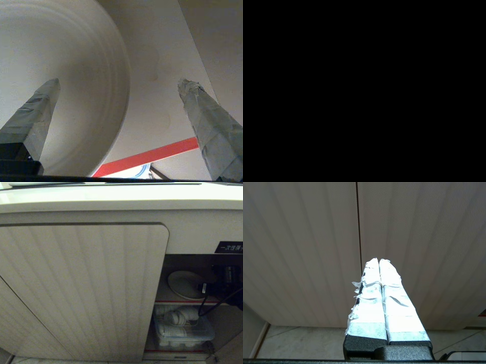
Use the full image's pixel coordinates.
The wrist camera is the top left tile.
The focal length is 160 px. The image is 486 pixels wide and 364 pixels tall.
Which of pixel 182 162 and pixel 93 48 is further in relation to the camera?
pixel 182 162

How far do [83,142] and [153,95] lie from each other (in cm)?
8.1

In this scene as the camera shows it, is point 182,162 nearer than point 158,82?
No

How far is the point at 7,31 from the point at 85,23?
80mm

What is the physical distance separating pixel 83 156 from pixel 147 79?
0.095 meters

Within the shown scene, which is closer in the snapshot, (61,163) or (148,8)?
(61,163)

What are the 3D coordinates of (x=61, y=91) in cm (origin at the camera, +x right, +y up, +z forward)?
(-5.8, -0.1, 15.3)

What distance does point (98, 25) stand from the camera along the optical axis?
0.163 m

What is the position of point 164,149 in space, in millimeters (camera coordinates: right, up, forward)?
(40, -54, 154)

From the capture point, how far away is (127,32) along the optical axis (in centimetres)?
17.8

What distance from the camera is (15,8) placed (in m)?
0.162

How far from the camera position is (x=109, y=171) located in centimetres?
14.2

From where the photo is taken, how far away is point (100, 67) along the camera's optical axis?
16.0 centimetres

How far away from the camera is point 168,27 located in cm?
18.5

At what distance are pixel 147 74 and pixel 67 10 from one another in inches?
4.19

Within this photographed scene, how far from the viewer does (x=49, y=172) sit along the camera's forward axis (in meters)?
0.130

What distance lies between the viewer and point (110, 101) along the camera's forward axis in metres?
0.152

